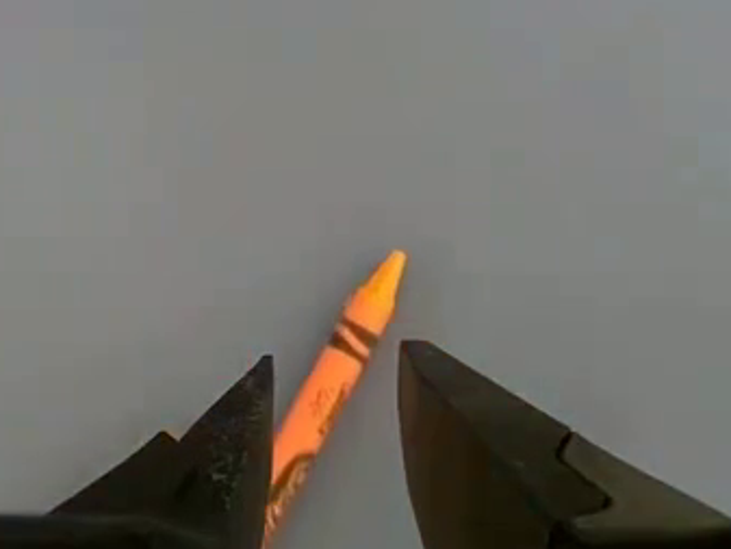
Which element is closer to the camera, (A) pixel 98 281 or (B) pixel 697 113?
(A) pixel 98 281

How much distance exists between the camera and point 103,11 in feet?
0.49

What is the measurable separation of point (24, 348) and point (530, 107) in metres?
0.12

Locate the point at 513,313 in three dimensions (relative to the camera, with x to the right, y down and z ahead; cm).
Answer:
(3.0, 0.8, 15.2)

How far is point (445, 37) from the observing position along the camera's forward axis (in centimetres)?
15.9

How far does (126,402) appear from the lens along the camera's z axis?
13.8cm

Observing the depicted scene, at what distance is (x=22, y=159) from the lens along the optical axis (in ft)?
0.47

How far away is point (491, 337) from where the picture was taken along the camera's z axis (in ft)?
0.49

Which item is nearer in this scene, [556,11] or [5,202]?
[5,202]

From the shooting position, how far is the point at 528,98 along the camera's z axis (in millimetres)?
160

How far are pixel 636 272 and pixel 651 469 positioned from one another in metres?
0.04

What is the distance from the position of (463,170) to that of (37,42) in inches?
3.88

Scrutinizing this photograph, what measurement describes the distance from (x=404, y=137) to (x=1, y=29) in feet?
0.31

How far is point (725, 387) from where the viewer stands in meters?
0.16

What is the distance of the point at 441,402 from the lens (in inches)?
3.42

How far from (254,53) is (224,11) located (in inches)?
0.48

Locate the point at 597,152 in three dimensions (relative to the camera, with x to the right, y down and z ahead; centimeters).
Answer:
(4.9, -2.6, 16.0)

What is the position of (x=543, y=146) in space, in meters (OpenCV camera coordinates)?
(0.037, -0.028, 0.158)

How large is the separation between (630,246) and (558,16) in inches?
2.11

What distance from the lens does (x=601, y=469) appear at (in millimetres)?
71
